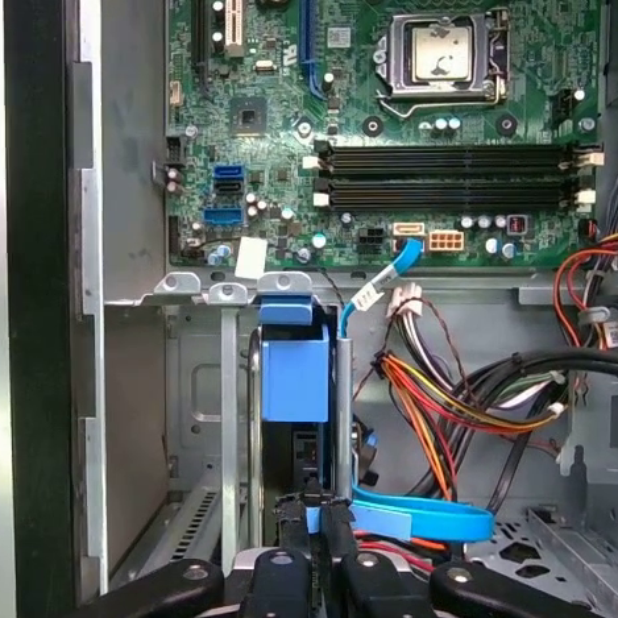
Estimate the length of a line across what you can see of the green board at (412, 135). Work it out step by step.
Actual span ≈ 24.6 cm
Endpoints: (169, 135), (596, 135)
Apparent span = 596 − 169 = 427 px
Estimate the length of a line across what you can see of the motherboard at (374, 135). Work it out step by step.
Actual span ≈ 24.7 cm
Endpoints: (168, 135), (597, 135)
Apparent span = 597 − 168 = 429 px
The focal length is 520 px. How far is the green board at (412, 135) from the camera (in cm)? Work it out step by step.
Distance from the camera = focal length × actual span ÷ apparent span = 520 × 24.6 ÷ 427 = 30.0 cm
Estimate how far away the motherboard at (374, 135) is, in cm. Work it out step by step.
Distance from the camera = focal length × actual span ÷ apparent span = 520 × 24.7 ÷ 429 = 29.9 cm
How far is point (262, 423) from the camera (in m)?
0.174
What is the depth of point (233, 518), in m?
0.175
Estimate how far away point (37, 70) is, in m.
0.153
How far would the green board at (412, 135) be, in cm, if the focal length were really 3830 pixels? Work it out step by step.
Distance from the camera = focal length × actual span ÷ apparent span = 3830 × 24.6 ÷ 427 = 220.7 cm
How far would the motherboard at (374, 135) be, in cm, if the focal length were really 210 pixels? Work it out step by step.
Distance from the camera = focal length × actual span ÷ apparent span = 210 × 24.7 ÷ 429 = 12.1 cm
